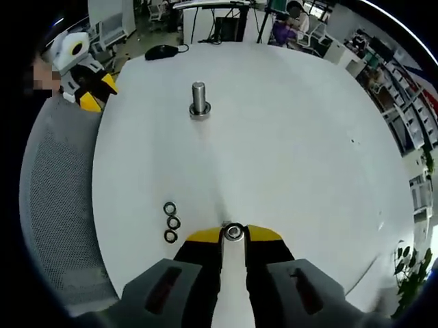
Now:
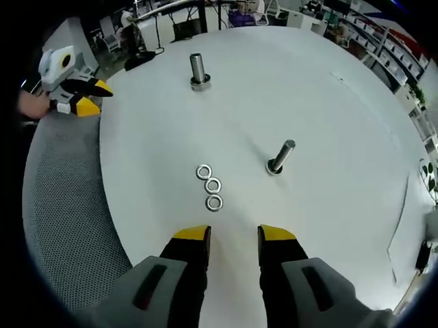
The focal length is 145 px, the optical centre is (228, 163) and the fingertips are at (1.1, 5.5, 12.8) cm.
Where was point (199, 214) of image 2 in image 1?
[157, 240]
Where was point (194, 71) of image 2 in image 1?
[194, 99]
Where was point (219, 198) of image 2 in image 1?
[176, 234]
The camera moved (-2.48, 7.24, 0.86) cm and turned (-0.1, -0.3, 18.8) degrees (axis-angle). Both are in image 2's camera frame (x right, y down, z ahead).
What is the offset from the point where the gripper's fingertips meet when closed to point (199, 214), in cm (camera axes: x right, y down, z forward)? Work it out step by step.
In image 1: (157, 240)
Lens distortion: too large to triangulate
Depth ~ 15.2 cm
Right of the camera ~ -3.3 cm
Down from the camera ~ 5.8 cm
From the fingertips = (right, down, depth) - fingertips = (-3.3, 5.8, 15.2) - (1.1, 5.5, 12.8) = (-4.4, 0.3, 2.4) cm
Would the fingertips close on that exact spot? no
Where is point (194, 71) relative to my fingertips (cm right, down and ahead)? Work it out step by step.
In image 1: (194, 99)
Lens distortion: too large to triangulate
Depth ~ 19.8 cm
Right of the camera ~ -5.7 cm
Down from the camera ~ -15.1 cm
From the fingertips = (right, down, depth) - fingertips = (-5.7, -15.1, 19.8) - (1.1, 5.5, 12.8) = (-6.8, -20.6, 7.0) cm
Would the fingertips close on that exact spot? no
